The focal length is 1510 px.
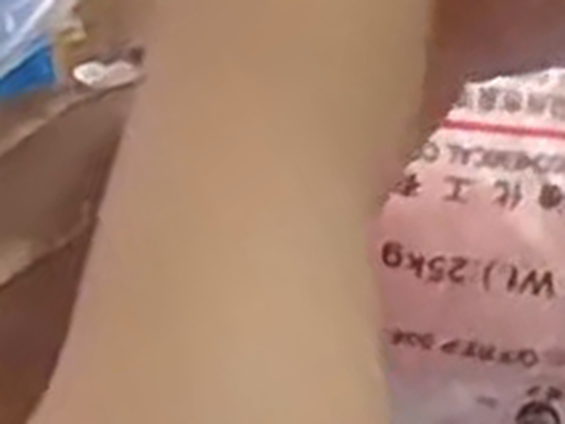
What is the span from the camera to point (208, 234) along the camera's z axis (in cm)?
25.3

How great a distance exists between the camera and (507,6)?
314 millimetres

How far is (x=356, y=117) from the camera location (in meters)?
0.278

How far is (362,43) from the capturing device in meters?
0.291

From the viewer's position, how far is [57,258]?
38.6 centimetres

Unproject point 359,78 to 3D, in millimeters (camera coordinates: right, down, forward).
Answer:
(14, -25, 285)

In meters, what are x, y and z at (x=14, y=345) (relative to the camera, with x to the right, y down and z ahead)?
(-0.065, 0.033, 0.365)

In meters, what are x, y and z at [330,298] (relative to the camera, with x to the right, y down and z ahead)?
(0.007, 0.013, 0.236)

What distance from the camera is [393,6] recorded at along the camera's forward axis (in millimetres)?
295

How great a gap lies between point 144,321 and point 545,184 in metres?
0.385

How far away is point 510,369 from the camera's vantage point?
633 millimetres

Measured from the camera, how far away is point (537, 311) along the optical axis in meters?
0.620

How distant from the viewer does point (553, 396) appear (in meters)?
0.639
